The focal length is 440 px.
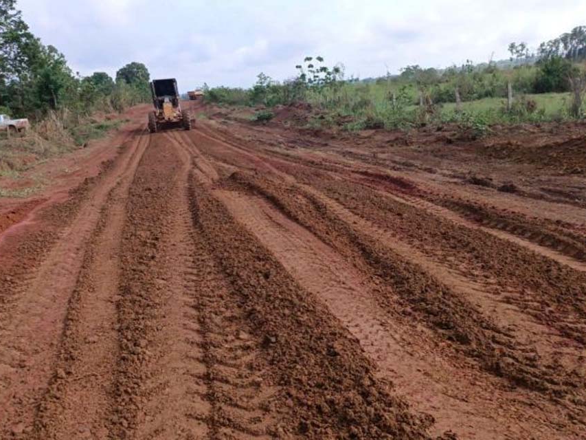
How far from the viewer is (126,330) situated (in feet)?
13.3

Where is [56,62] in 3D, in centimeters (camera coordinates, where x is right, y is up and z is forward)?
(-1579, 1049, 2908)

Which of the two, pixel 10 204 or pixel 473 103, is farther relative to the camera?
pixel 473 103

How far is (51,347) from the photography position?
3856 millimetres

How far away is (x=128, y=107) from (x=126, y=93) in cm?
166

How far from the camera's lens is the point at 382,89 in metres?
33.3

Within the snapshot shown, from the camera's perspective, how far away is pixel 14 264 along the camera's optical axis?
5897 millimetres

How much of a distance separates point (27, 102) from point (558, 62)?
117 ft

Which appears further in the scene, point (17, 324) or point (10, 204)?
point (10, 204)

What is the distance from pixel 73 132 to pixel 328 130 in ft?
50.0

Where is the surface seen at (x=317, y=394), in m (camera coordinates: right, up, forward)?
(0.17, -1.22, 3.07)

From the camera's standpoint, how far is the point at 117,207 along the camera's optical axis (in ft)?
28.3

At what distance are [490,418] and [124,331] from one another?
3.09 m

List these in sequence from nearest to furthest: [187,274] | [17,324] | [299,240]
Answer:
[17,324] < [187,274] < [299,240]

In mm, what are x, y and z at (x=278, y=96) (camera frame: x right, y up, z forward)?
(-1198, 10178, 36144)

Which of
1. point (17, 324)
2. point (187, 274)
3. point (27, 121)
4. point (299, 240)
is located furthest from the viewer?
point (27, 121)

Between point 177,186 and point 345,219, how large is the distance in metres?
4.73

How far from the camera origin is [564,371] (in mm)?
3284

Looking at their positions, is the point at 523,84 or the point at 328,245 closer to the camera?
the point at 328,245

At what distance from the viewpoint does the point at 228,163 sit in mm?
13118

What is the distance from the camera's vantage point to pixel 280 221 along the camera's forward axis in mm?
7252

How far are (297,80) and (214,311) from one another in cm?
3201

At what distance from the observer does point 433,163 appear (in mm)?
11953
